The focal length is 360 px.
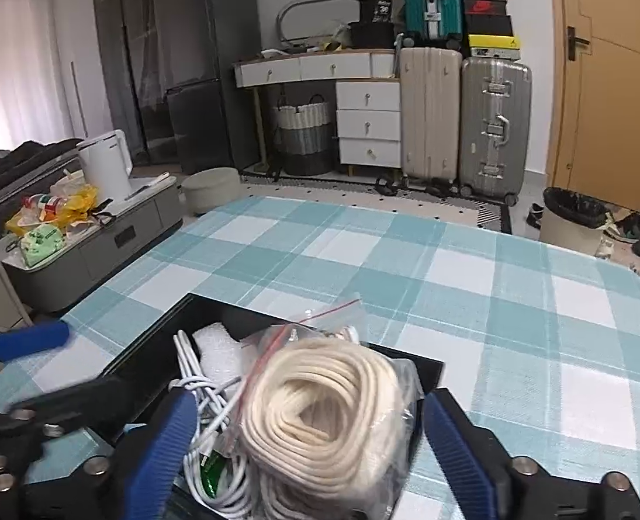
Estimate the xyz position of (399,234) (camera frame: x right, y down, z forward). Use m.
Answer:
(0.102, -0.034, 0.457)

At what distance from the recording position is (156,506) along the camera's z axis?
0.210ft

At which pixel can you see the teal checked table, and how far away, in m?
[557,319], 0.297 m

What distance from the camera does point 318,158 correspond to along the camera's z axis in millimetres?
2065

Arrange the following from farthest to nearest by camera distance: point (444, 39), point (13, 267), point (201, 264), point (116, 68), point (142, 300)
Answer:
point (116, 68)
point (444, 39)
point (13, 267)
point (201, 264)
point (142, 300)

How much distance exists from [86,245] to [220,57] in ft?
5.399

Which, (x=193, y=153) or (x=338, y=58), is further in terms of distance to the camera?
(x=193, y=153)

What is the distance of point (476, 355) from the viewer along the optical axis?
270 millimetres

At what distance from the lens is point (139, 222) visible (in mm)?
971

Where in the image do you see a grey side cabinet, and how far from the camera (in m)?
(90,248), 0.813 m

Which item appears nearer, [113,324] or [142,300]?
[113,324]

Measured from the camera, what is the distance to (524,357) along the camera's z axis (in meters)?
0.261

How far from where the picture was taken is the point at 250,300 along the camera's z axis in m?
0.353

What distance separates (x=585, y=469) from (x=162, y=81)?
2.794m

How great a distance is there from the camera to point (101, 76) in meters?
2.370

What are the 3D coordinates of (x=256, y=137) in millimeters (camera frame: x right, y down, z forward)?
(-417, -834, 2307)

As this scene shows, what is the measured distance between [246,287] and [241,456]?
242 mm

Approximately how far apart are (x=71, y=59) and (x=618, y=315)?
386.4cm

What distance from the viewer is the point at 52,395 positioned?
10.4 centimetres
